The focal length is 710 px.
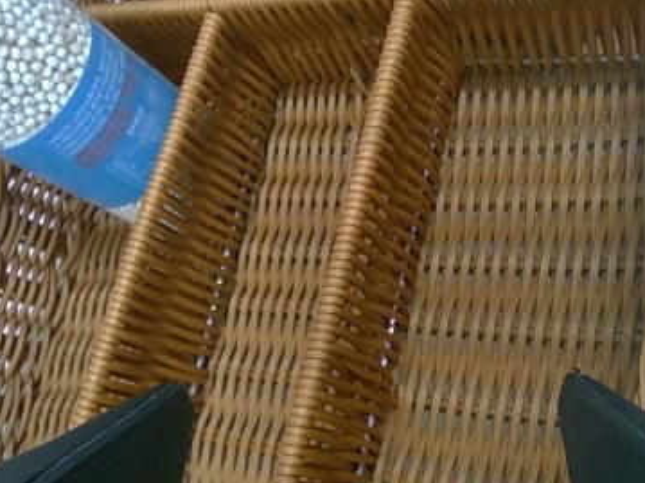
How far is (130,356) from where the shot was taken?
25.6 cm

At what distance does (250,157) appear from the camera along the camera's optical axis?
306mm

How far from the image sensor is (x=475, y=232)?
25.2 cm

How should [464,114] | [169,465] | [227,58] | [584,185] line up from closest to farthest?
[169,465], [584,185], [464,114], [227,58]

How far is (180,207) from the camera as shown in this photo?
0.27 m

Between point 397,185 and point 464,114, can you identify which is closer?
point 397,185

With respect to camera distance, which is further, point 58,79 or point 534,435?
point 58,79

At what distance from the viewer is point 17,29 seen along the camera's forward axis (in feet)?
0.74

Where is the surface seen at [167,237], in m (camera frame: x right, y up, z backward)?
(-0.056, 0.001, -0.269)

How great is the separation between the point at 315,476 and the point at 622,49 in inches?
6.82

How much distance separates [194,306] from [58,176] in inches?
2.65

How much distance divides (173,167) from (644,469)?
212 mm

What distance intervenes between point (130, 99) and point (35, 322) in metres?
0.12

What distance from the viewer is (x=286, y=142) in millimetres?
310

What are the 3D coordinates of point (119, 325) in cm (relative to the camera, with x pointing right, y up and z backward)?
(-7.0, -3.0, -25.2)

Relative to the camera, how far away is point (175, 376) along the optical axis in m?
0.27

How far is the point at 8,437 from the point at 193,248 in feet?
0.41

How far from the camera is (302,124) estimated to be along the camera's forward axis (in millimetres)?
310

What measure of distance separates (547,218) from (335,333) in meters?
0.09

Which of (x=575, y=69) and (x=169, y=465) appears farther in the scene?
(x=575, y=69)

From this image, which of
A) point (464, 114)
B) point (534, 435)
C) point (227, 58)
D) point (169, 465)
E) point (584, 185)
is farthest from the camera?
point (227, 58)

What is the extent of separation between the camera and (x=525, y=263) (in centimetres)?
23.9

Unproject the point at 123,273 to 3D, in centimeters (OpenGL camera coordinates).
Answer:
(-7.0, -1.2, -25.7)
